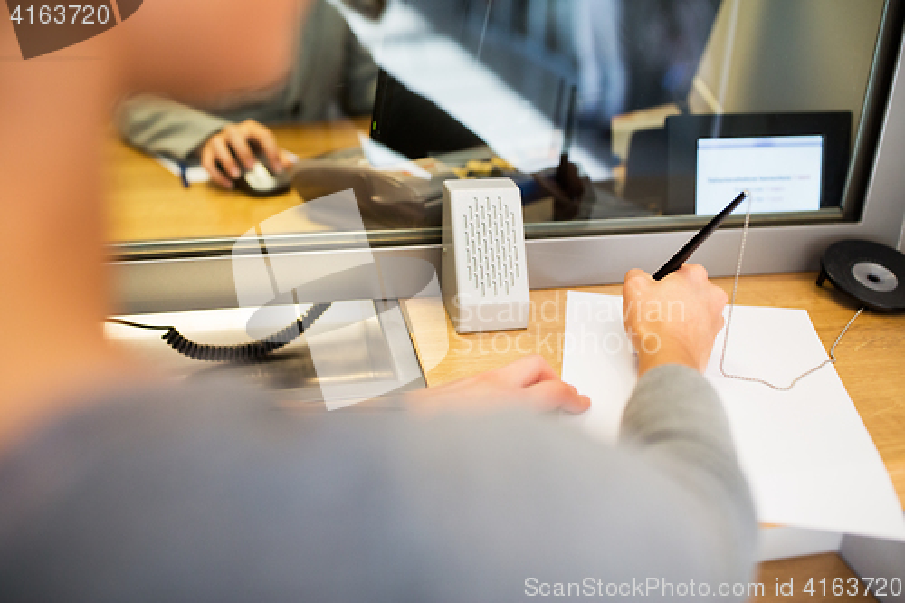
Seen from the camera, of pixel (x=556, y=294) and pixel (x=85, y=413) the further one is pixel (x=556, y=294).
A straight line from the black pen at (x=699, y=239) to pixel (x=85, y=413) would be 48.7 cm long.
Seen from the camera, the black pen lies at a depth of 62.7 cm.
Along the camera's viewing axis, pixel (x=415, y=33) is 67.4 cm out.
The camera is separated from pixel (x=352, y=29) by 65.8 cm.
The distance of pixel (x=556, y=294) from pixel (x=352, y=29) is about 30.9 cm.
